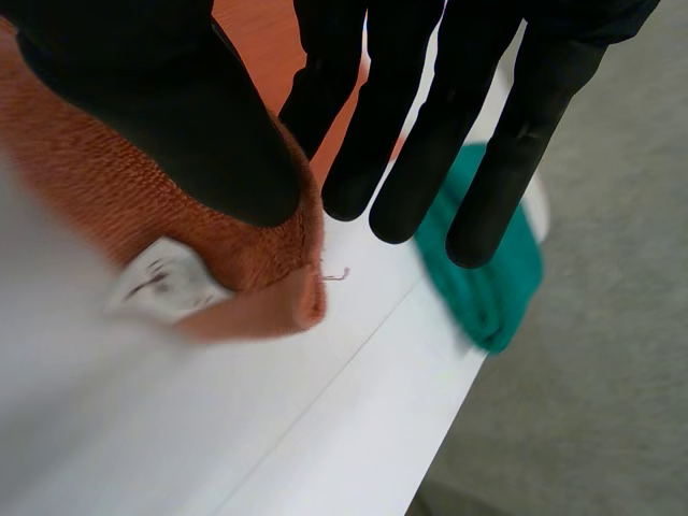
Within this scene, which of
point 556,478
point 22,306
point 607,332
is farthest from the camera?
point 556,478

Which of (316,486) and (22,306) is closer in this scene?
(22,306)

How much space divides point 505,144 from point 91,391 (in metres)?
0.19

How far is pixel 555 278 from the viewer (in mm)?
775

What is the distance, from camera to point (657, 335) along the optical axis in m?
0.72

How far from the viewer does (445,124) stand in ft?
0.42

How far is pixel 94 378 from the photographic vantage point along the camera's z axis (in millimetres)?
187

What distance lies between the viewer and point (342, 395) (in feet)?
0.96

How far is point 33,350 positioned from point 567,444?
106.2cm

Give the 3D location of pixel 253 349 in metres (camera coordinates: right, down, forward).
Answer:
(-0.051, 0.056, 0.248)

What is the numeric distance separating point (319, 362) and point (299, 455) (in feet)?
0.19

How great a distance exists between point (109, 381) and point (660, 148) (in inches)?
28.49

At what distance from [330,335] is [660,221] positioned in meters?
0.61

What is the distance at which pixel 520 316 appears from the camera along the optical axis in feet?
1.23

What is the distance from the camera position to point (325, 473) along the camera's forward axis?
0.889ft

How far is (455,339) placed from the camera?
411 mm

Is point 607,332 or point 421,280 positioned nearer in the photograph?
point 421,280

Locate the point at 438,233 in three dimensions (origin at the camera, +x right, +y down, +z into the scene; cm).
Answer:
(8.4, -1.8, 36.4)

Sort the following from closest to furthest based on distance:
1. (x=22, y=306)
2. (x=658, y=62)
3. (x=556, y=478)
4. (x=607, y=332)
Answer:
1. (x=22, y=306)
2. (x=658, y=62)
3. (x=607, y=332)
4. (x=556, y=478)

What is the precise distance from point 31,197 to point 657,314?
0.85m

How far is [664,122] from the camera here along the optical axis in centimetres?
58.2

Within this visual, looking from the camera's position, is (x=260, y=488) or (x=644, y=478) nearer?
(x=260, y=488)

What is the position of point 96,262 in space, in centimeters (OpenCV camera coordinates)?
(-11.3, 0.4, 19.5)
